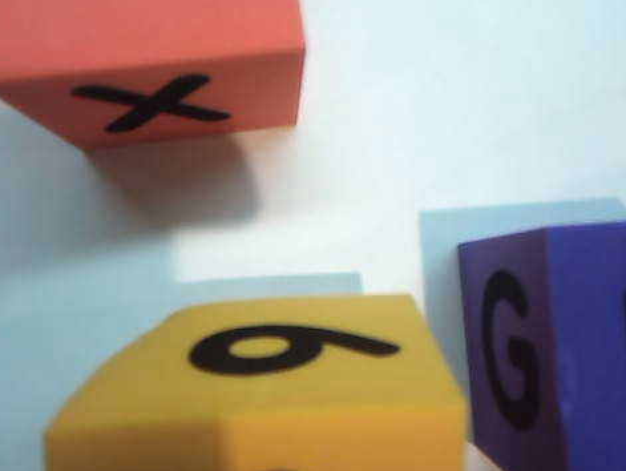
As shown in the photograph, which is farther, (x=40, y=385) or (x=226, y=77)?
(x=40, y=385)

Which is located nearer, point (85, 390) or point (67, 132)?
point (85, 390)

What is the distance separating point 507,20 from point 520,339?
84 millimetres

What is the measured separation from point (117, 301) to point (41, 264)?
0.74 inches

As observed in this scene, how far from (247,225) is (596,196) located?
8.7 cm

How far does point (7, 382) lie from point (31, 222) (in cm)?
3.7

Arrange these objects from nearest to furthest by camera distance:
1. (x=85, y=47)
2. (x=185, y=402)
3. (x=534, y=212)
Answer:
1. (x=185, y=402)
2. (x=85, y=47)
3. (x=534, y=212)

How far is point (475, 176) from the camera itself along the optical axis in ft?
0.487

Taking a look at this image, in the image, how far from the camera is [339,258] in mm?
145

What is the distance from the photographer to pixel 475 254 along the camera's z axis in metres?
0.134

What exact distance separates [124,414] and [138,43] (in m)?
0.056

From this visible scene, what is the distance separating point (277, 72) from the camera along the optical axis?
0.347 feet

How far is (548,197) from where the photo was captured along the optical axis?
0.149 metres

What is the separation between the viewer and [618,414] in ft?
0.315

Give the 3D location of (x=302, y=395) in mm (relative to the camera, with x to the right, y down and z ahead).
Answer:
(-1, 19, 73)

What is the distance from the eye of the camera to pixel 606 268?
0.098 metres

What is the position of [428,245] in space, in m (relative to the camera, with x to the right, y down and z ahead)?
(0.028, 0.002, 0.147)

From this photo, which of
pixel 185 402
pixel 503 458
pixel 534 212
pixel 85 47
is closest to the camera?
pixel 185 402

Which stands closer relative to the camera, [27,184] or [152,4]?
[152,4]

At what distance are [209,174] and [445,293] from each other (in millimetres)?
64

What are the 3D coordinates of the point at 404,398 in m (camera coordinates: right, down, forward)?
(0.011, 0.019, 0.071)

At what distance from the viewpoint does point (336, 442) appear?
0.226 ft

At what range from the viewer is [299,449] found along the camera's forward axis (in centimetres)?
6.9
